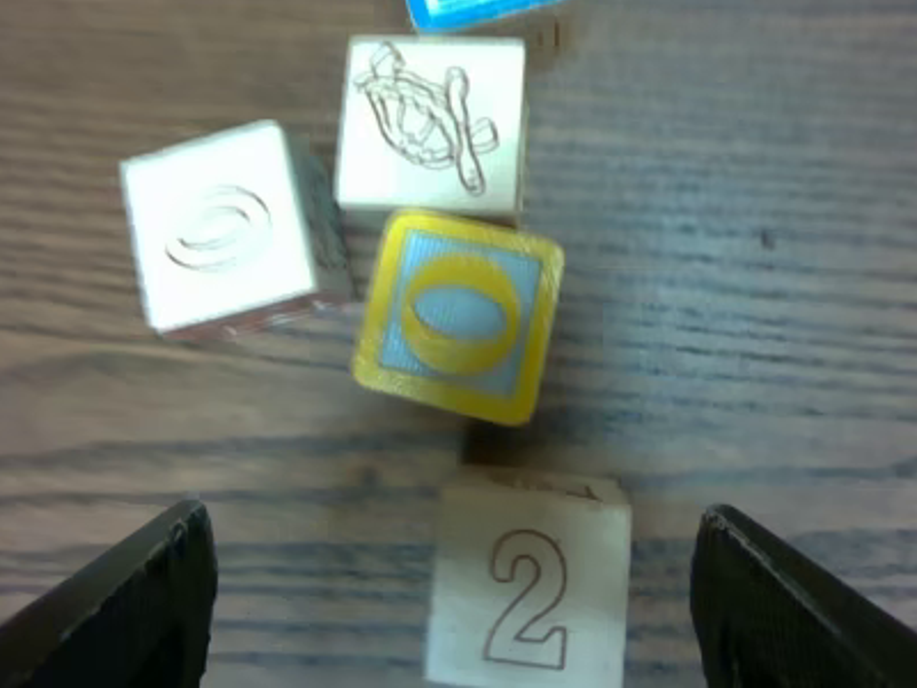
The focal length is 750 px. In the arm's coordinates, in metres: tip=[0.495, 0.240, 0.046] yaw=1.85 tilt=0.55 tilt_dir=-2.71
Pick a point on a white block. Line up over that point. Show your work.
White block: at (530, 597)
Going straight down, the gripper lands at: (462, 510)
Gap right in the image ≈ 0.011 m
Gap up in the image ≈ -0.013 m
Image right, in the arm's axes = (cos(yaw), sin(yaw)) = (cos(1.85), sin(1.85)) = (-0.276, 0.961)
Image up, in the arm's axes = (-sin(yaw), cos(yaw)) = (-0.961, -0.276)
Move = gap right × image right + gap up × image up = 0.011 × (-0.276, 0.961) + (-0.013) × (-0.961, -0.276) = (0.009, 0.014) m
New position = tip + move = (0.495, 0.240) + (0.009, 0.014) = (0.504, 0.254) m
Distance to move = √(0.009² + 0.014²) = 0.017 m
Already lined up (within 0.02 m)? 0.017 < 0.02, so yes
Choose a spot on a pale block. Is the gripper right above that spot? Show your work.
Pale block: at (434, 124)
Going straight down, the gripper lands at: (462, 510)
Gap right in the image ≈ -0.005 m
Gap up in the image ≈ 0.062 m
Image right, in the arm's axes = (cos(yaw), sin(yaw)) = (cos(1.85), sin(1.85)) = (-0.276, 0.961)
Image up, in the arm's axes = (-sin(yaw), cos(yaw)) = (-0.961, -0.276)
Move = gap right × image right + gap up × image up = -0.005 × (-0.276, 0.961) + 0.062 × (-0.961, -0.276) = (-0.058, -0.022) m
New position = tip + move = (0.495, 0.240) + (-0.058, -0.022) = (0.437, 0.218) m
Distance to move = √((-0.058)² + (-0.022)²) = 0.062 m
Lined up (within 0.02 m)? 0.062 ≥ 0.02, so no
